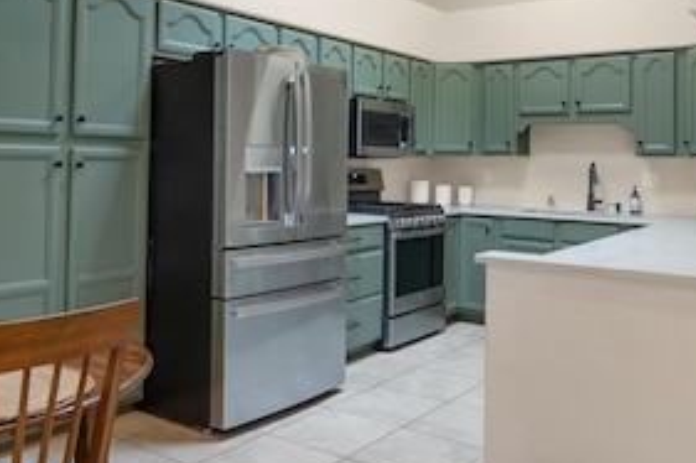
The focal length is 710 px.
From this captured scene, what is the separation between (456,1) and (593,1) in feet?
4.42

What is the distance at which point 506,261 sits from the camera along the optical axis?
9.04 ft

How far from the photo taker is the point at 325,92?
3.81 m

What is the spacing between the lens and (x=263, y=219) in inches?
139

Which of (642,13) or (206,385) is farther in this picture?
(642,13)

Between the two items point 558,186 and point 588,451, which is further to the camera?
point 558,186

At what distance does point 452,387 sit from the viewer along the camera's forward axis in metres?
4.09

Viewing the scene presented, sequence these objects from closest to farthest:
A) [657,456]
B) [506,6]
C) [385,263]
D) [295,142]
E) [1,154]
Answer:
1. [657,456]
2. [1,154]
3. [295,142]
4. [385,263]
5. [506,6]

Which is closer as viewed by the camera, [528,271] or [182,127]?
[528,271]

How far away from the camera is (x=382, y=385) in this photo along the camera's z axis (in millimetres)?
4157

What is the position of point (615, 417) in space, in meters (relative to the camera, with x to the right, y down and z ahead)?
(0.95, 0.64, 2.57)

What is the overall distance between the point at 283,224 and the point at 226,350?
2.18 feet

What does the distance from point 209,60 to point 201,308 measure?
1169 millimetres

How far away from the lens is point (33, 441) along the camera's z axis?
3.18 metres

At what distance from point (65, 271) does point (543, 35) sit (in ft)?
12.7

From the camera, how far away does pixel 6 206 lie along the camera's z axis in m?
3.03

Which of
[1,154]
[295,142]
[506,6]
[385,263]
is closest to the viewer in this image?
[1,154]

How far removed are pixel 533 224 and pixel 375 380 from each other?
1.75 metres

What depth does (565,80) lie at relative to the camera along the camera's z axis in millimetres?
5327

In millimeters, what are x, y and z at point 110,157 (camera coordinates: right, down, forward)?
(-1128, -370, 3421)

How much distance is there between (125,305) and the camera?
145 centimetres

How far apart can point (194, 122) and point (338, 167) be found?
0.87m

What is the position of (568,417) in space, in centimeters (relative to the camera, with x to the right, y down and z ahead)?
(82, 67, 268)
